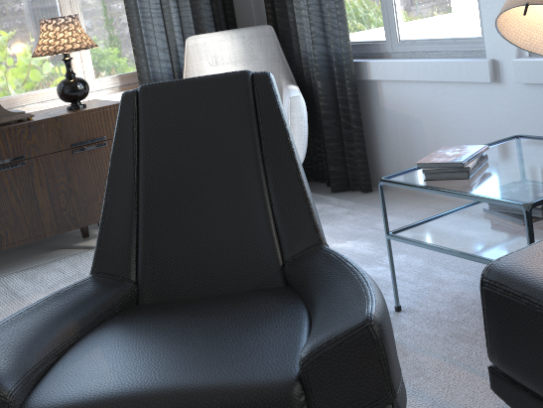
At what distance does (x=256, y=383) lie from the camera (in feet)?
4.99

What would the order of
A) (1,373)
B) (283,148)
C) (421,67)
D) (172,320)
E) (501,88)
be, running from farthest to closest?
1. (421,67)
2. (501,88)
3. (283,148)
4. (172,320)
5. (1,373)

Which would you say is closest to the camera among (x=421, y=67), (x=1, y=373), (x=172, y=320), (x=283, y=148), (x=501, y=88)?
(x=1, y=373)

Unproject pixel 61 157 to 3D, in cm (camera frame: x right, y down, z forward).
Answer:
(-87, -20, 369)

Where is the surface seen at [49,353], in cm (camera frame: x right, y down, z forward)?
(-43, 29, 177)

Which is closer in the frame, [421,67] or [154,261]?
[154,261]

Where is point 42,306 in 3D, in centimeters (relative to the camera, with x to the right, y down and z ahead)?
(-48, 21, 190)

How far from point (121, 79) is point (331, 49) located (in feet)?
3.43

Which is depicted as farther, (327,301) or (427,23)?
(427,23)

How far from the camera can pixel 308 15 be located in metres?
4.01

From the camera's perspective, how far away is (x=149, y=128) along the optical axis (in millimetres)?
2094

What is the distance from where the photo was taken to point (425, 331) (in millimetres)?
2471

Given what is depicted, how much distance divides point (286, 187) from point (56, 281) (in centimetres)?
179

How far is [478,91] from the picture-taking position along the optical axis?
3.37 meters

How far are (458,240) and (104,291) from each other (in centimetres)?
98

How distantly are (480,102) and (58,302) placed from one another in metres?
2.02

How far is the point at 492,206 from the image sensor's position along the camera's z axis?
2572 mm

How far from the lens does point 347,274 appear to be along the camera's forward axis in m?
1.75

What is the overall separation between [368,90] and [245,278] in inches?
84.3

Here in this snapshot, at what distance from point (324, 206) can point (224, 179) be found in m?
1.92

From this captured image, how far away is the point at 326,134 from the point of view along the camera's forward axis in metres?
4.09

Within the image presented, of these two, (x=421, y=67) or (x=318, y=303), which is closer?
(x=318, y=303)

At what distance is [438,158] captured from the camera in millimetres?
2470
